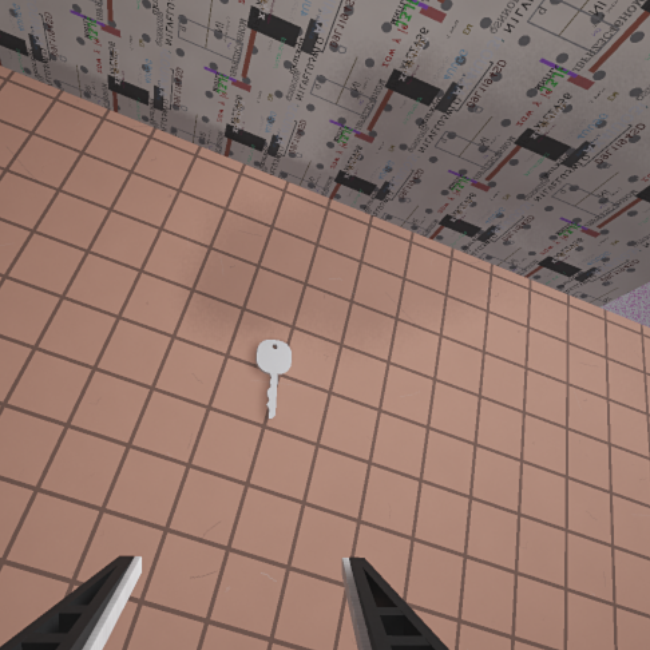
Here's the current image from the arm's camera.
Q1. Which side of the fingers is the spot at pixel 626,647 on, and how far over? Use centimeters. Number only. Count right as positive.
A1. 25.5

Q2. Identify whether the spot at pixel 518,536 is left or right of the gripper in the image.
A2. right

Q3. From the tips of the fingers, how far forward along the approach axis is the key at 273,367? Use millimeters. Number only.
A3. 242

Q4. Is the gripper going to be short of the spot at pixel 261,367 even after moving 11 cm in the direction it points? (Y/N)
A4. Y.

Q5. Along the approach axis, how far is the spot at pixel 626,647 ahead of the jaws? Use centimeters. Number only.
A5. 21.9

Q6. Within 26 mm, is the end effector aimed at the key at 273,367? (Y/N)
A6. Y.

